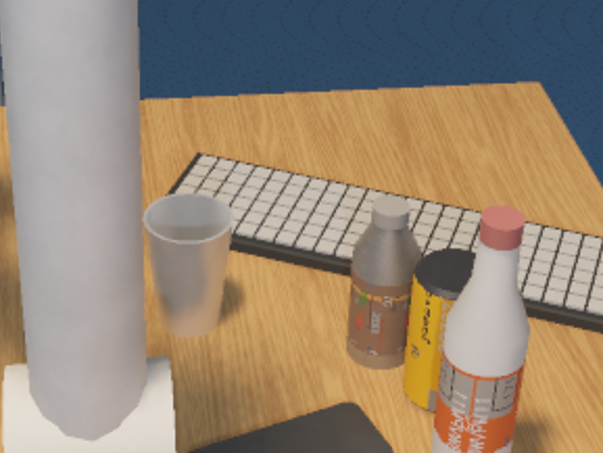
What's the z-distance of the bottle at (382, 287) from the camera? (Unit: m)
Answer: 1.2
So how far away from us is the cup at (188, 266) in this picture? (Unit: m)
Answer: 1.2
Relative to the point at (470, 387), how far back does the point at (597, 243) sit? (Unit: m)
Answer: 0.3
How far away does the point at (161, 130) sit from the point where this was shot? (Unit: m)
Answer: 1.5
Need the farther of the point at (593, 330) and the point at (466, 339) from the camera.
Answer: point at (593, 330)
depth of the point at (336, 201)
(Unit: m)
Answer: 1.4
